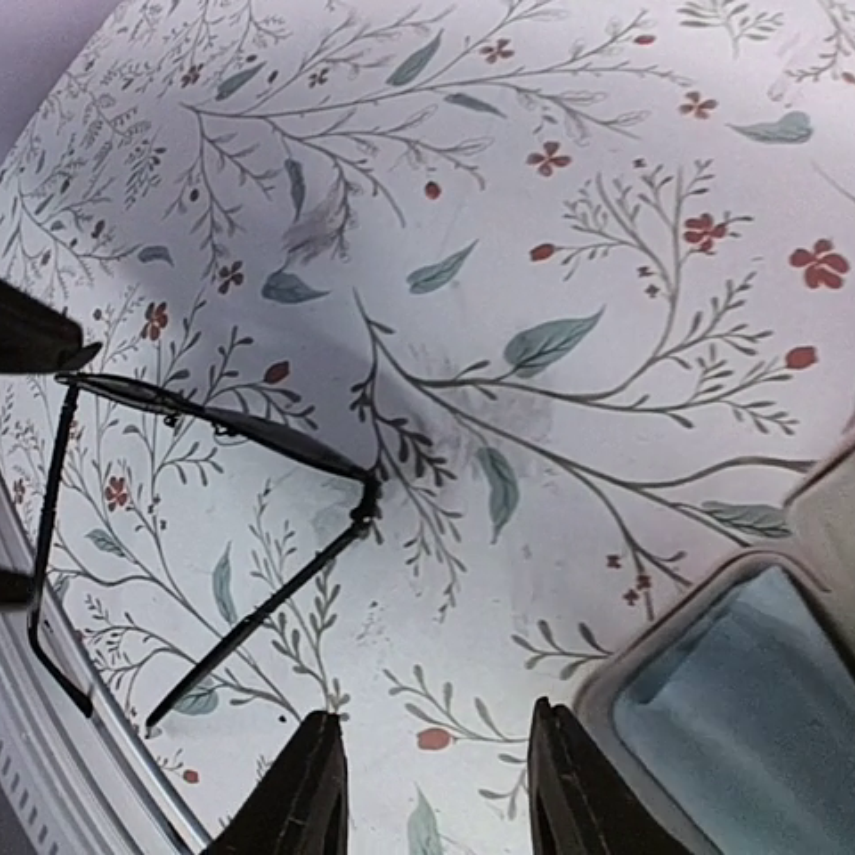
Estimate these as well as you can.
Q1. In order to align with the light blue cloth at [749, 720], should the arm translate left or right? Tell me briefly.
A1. Going by the photo, right.

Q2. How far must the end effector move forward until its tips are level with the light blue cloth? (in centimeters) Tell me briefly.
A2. Still 1.5 cm.

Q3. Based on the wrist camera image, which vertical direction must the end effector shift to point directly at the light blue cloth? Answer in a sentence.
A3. Nudge it down.

